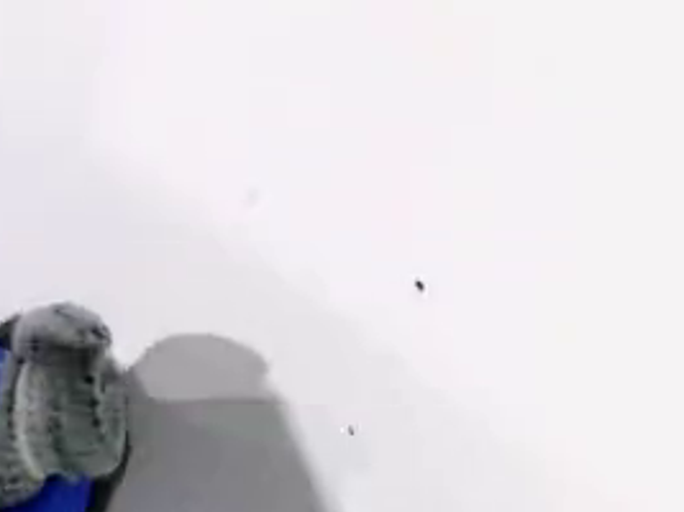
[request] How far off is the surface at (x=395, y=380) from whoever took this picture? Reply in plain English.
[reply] The surface at (x=395, y=380) is at a depth of 13.3 cm.
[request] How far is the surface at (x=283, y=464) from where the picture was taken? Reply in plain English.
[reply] From the lens, the surface at (x=283, y=464) is about 13.6 cm away.
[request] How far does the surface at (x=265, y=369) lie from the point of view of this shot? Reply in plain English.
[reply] The range from the camera to the surface at (x=265, y=369) is 13.8 cm.
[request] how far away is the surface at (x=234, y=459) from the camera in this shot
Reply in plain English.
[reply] In camera coordinates, the surface at (x=234, y=459) has a depth of 13.8 cm.
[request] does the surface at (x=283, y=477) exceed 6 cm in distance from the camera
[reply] yep
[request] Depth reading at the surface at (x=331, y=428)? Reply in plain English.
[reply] The surface at (x=331, y=428) lies at roughly 13.5 cm from the camera.
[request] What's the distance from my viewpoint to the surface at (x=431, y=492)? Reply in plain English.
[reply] The range from the camera to the surface at (x=431, y=492) is 13.1 cm.
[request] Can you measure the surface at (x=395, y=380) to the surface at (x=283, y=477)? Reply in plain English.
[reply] Between the surface at (x=395, y=380) and the surface at (x=283, y=477), the distance is 1.8 cm.
